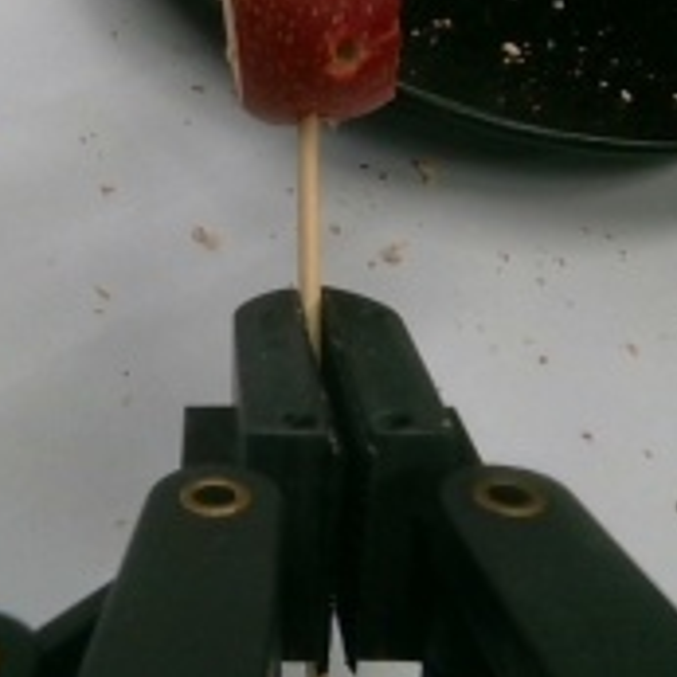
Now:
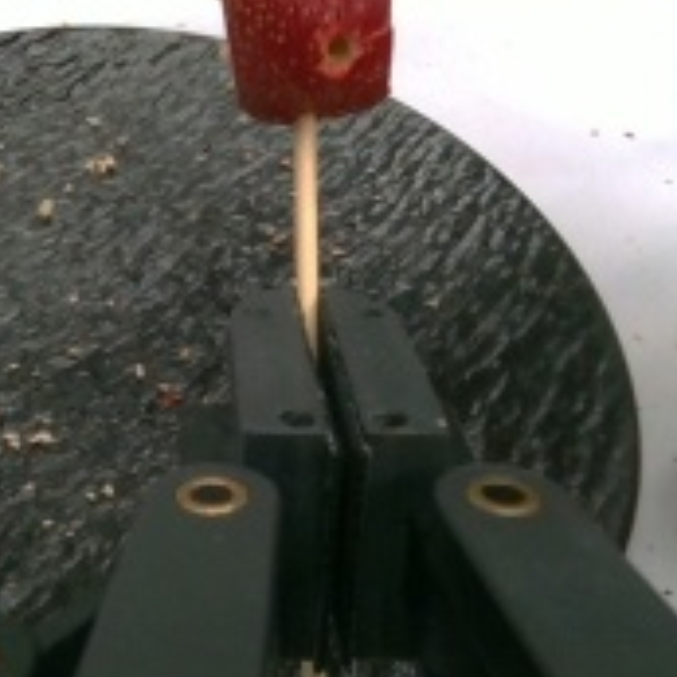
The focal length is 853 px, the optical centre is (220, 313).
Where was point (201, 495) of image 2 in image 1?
on the gripper
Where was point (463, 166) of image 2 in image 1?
out of view
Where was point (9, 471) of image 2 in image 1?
hidden
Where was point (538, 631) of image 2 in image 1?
on the gripper
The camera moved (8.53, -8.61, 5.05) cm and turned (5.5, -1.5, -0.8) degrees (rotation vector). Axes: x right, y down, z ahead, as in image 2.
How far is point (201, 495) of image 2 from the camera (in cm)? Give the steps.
Same point in image 1: it moves with the camera, so can't triangulate
Depth: about 7.3 cm
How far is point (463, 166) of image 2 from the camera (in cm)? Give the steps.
Same point in image 1: out of view, so can't triangulate
Depth: about 24.3 cm
